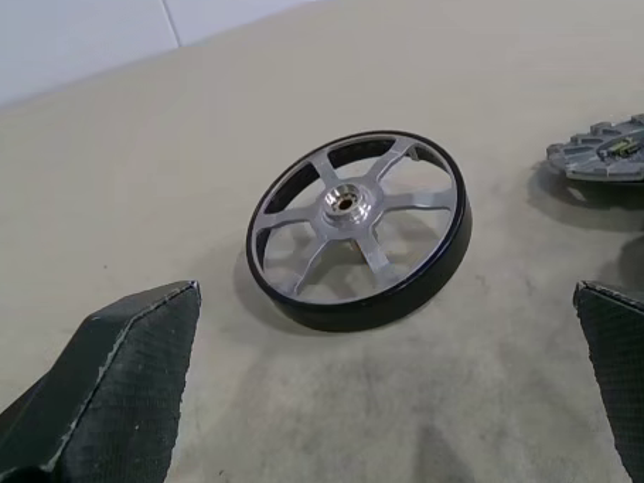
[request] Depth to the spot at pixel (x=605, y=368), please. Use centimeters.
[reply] 9.1 centimetres.
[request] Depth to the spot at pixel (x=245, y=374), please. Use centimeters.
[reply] 19.5 centimetres.
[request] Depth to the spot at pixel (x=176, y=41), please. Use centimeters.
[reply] 66.3 centimetres.
